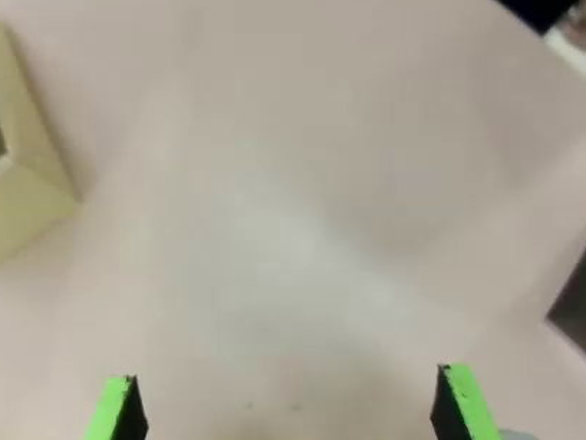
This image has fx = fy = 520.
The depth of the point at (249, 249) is 303 millimetres.
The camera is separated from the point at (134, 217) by 307 millimetres.
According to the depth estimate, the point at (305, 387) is 285 millimetres from the camera.
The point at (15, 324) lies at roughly 289 millimetres from the camera.
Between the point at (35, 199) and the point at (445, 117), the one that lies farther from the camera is the point at (445, 117).
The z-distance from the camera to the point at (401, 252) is 305 millimetres.
